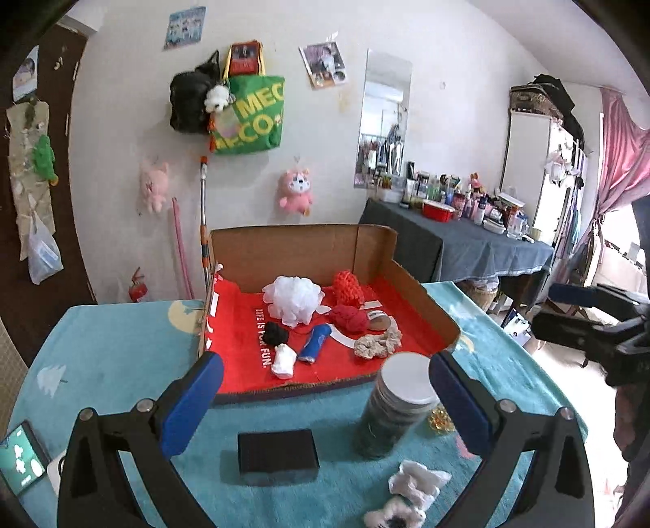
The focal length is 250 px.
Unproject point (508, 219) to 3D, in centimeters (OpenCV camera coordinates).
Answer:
(112.6, -38.5, 119.8)

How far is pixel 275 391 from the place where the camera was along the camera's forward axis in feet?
0.86

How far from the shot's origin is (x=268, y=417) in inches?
10.46

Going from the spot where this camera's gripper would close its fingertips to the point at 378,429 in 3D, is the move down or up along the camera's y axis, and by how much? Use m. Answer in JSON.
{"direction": "down", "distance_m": 0.100}

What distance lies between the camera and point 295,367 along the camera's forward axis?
0.34 m

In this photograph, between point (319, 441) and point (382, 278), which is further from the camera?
point (382, 278)

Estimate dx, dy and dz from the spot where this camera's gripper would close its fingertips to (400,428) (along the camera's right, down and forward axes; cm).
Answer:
(6.6, 9.4, 5.4)

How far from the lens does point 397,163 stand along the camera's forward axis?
133.7 cm

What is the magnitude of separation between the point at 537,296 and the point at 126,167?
9.067ft

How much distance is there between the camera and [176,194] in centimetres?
108.7

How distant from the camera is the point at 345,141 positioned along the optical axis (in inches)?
47.21

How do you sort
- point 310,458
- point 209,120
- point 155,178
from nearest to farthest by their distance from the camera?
point 310,458 < point 209,120 < point 155,178

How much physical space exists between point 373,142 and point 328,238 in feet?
3.51

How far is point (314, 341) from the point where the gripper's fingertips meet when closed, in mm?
237

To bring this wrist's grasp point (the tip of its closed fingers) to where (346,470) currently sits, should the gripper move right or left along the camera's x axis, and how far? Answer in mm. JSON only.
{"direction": "right", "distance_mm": 23}

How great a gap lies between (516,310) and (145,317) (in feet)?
6.18

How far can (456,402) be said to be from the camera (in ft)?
0.25

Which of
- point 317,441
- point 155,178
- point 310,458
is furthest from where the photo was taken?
point 155,178

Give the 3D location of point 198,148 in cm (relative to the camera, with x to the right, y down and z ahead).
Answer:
(-63.9, -67.1, 100.8)

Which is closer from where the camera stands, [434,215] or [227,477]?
[227,477]

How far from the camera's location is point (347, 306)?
1.436 ft

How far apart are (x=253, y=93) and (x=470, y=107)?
1461mm

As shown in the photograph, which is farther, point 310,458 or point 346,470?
point 346,470

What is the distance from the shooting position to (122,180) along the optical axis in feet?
3.06

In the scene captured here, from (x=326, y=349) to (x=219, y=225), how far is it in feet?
3.68

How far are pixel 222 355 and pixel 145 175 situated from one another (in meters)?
1.20

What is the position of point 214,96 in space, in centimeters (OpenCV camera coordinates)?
(-45.3, -75.6, 73.0)
